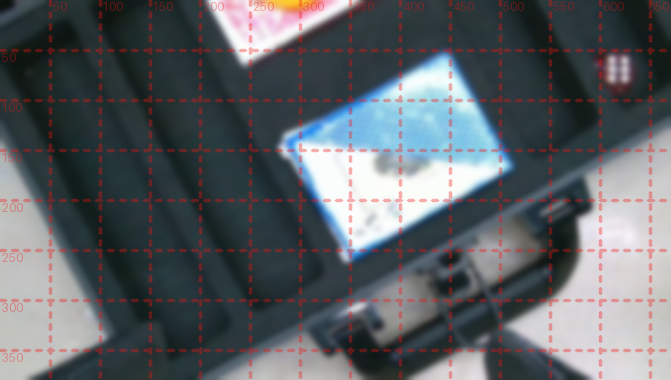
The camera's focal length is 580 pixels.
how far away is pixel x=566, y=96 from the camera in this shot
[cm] 31.0 centimeters
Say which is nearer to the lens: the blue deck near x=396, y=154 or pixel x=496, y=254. the blue deck near x=396, y=154
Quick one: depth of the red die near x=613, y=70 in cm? 29.9 centimeters
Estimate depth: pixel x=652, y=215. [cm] 33.9 centimeters
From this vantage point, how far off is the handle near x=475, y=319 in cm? 30.9 centimeters
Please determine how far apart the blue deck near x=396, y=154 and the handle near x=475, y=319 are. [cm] 10.3 centimeters
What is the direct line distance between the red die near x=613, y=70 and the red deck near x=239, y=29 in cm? 19.0 centimeters
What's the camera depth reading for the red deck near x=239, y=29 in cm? 29.1 centimeters
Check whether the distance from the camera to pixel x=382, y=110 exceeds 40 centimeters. no
